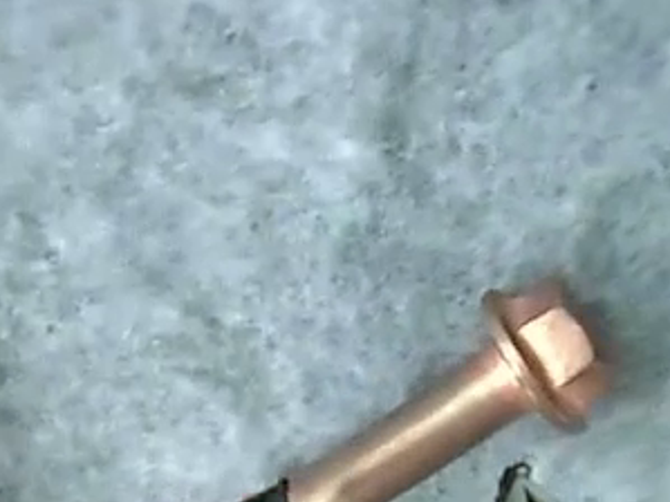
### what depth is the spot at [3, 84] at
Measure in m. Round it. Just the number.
0.12

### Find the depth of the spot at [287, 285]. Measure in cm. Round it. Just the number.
13

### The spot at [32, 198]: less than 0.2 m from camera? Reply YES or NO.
YES.

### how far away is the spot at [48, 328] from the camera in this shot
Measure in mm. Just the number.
129

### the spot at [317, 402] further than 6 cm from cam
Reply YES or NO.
YES.

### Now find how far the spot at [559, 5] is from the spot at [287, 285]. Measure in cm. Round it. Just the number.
5

